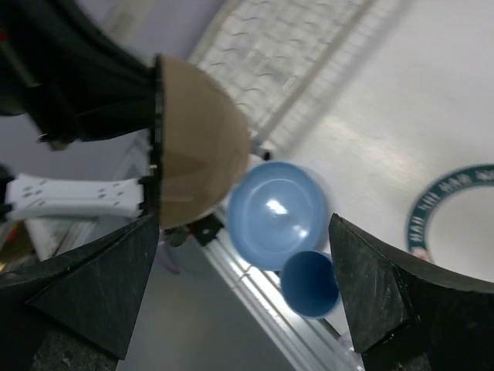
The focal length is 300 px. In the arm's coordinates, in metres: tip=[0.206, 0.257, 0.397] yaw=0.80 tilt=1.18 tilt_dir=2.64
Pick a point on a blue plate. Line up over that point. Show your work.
Blue plate: pixel (279, 214)
Where the gripper would land: (386, 244)
Error right in the image ≈ -0.183 m
Error up in the image ≈ 0.058 m
Image right, in the arm's axes = (cos(yaw), sin(yaw)) = (cos(0.80), sin(0.80)) = (0.697, 0.717)
Image up, in the arm's axes = (-sin(yaw), cos(yaw)) = (-0.717, 0.697)
Move = error right · image right + error up · image up = -0.183 · (0.697, 0.717) + 0.058 · (-0.717, 0.697) = (-0.169, -0.091) m
Target = tip + move = (0.206, 0.257) + (-0.169, -0.091) = (0.037, 0.166) m
Length of the move = √((-0.169)² + (-0.091)²) = 0.192 m
Already lined up (within 0.02 m)? 0.192 ≥ 0.02, so no
